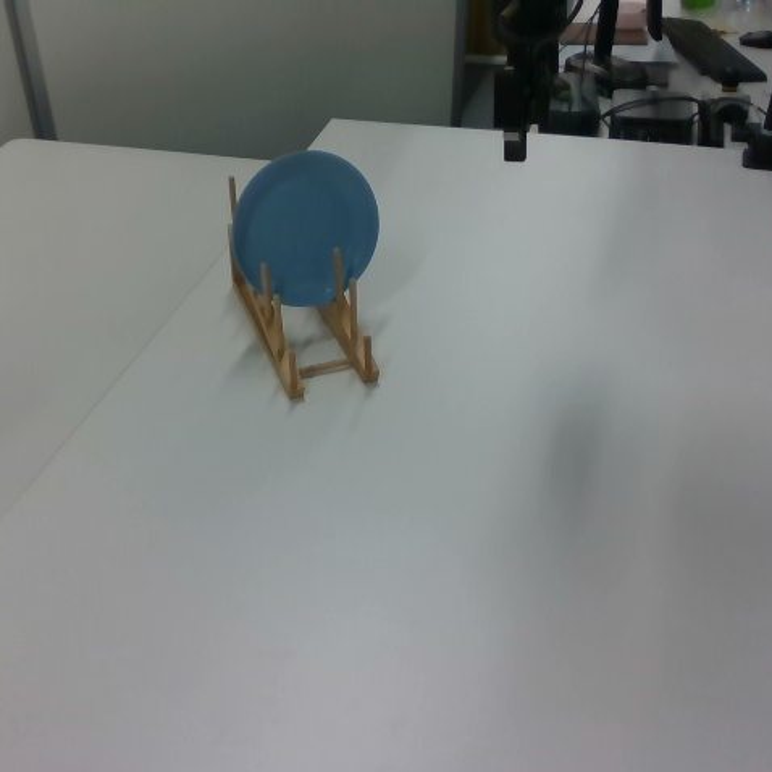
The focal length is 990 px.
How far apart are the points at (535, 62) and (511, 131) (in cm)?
7.0
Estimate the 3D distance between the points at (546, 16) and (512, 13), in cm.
3.2
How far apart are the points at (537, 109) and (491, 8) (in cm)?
14.6
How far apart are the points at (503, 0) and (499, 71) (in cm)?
6.5
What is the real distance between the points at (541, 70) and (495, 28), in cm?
6.2
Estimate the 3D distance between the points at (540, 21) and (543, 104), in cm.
13.7
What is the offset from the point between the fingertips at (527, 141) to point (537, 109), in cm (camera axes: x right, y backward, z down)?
1.5, -1.9, -4.0
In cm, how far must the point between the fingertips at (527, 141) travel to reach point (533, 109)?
4.7
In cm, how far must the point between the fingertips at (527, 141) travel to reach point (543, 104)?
5.0
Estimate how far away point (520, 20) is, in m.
0.936
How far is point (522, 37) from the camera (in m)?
0.945
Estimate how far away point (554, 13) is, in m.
0.933
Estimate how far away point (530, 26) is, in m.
0.936
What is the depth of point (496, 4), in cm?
94.4
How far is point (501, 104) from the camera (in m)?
0.958
